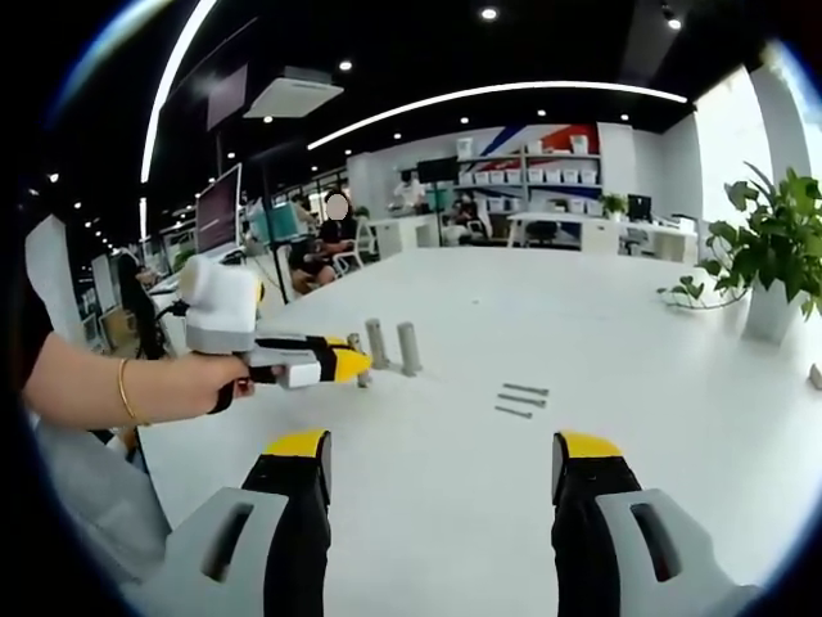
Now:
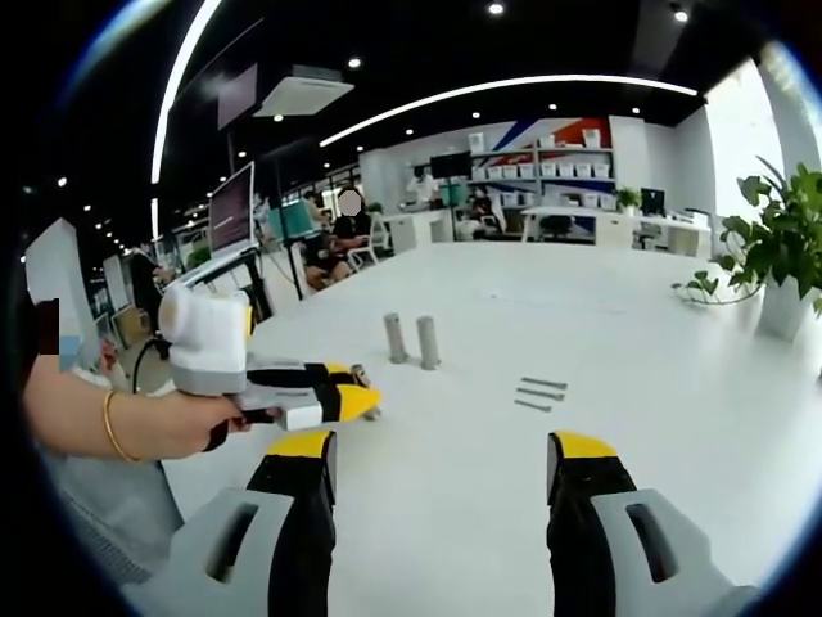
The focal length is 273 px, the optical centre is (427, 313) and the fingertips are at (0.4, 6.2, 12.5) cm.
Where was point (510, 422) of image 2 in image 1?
[493, 428]
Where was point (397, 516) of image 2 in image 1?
[385, 519]
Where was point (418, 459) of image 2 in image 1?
[402, 464]
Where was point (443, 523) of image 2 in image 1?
[429, 528]
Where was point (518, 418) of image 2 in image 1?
[501, 425]
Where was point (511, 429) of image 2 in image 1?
[495, 436]
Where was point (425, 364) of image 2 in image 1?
[406, 370]
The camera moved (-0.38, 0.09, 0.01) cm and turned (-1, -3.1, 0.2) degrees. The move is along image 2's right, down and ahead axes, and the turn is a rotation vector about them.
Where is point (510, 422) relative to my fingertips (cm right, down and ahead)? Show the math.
Match in image 1: (493, 428)
Lens distortion: small
Corrected for the turn = (493, 428) rotated by (1, 3.1, -0.2) degrees = (509, 424)
Disparity in y = 424 - 422 = 2 px, too small to triangulate
Estimated depth: about 23.5 cm
Right of the camera: about 7.8 cm
Down from the camera: about 10.3 cm
Offset = (right, down, depth) - fingertips = (7.8, 10.3, 23.5) - (0.4, 6.2, 12.5) = (7.4, 4.1, 11.0) cm
Between the fingers? no
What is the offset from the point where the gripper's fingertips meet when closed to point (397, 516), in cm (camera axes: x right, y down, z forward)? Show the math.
Match in image 1: (385, 519)
Lens distortion: too large to triangulate
Estimated depth: about 16.0 cm
Right of the camera: about -2.3 cm
Down from the camera: about 15.0 cm
Offset = (right, down, depth) - fingertips = (-2.3, 15.0, 16.0) - (0.4, 6.2, 12.5) = (-2.7, 8.8, 3.5) cm
Between the fingers? no
